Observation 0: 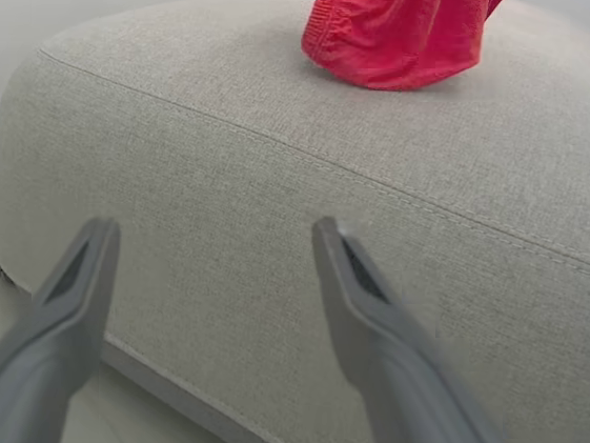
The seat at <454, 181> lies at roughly 12.1 inches from the camera.
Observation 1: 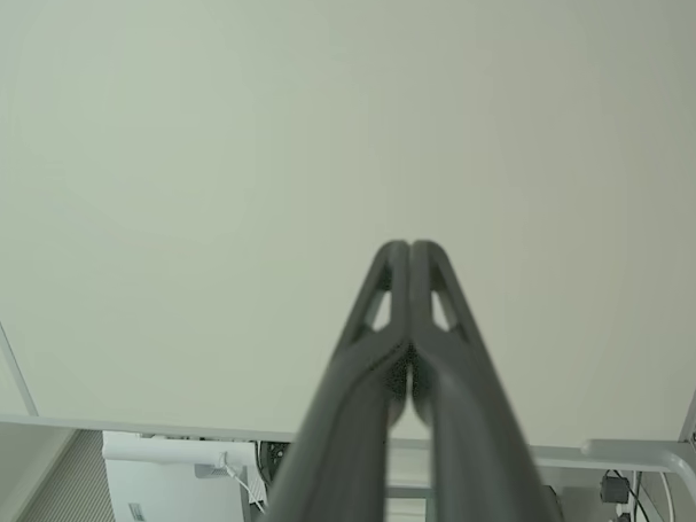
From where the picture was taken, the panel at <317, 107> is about 28.2 inches away.
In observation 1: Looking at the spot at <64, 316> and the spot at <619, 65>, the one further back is the spot at <64, 316>.
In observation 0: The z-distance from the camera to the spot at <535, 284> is 11.2 inches.
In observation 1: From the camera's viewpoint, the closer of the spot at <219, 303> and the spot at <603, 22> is the spot at <603, 22>.
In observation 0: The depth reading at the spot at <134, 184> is 13.9 inches.
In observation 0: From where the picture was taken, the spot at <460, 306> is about 11.5 inches away.
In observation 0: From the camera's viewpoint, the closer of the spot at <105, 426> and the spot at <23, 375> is the spot at <23, 375>.
